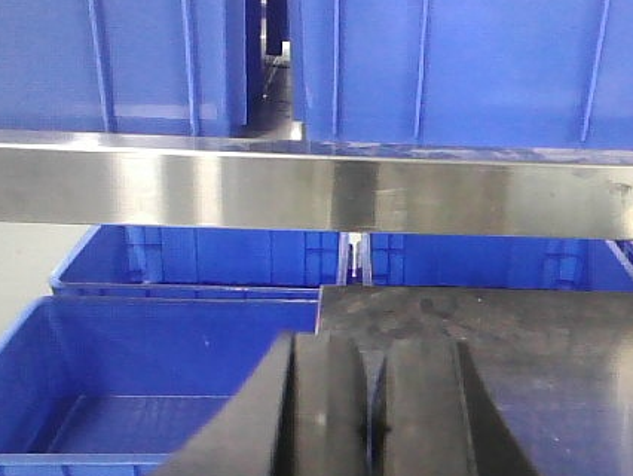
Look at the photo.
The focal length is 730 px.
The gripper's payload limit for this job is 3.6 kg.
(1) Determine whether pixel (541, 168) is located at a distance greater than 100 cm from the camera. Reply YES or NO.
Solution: NO
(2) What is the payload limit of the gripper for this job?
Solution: The gripper's payload limit for this job is 3.6 kg.
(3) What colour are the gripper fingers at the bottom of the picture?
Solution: The gripper fingers are dark grey.
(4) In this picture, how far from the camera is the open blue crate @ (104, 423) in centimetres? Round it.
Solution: 102 cm
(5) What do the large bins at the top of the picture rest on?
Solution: A metal shelf
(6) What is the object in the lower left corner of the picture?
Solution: An empty plastic crate
